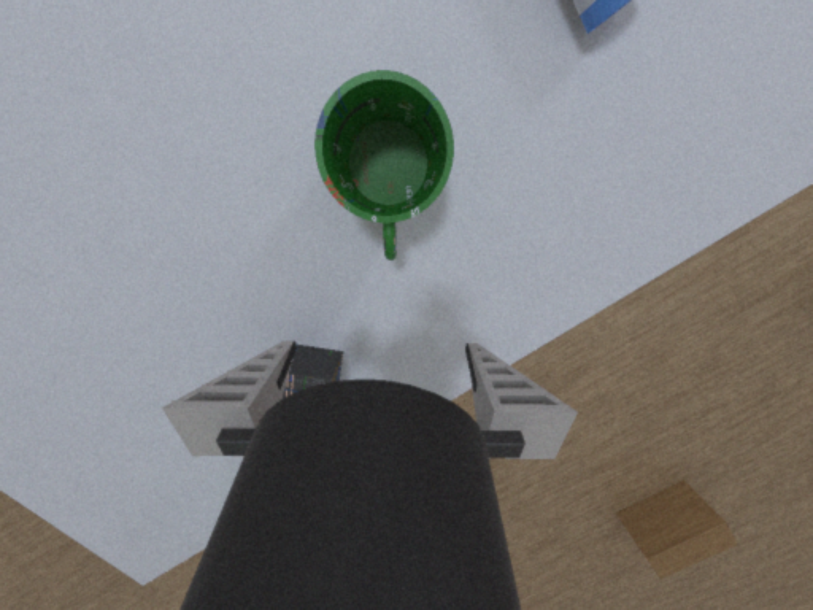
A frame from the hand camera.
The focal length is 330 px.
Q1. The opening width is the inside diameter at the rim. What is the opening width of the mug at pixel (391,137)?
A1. About 3.2 inches.

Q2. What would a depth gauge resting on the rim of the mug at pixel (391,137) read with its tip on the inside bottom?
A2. About 4.1 inches.

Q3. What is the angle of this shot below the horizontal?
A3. About 71°.

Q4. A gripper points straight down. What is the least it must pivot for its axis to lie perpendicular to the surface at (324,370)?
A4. About 89°.

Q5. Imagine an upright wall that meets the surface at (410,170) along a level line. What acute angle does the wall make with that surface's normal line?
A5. About 0°.

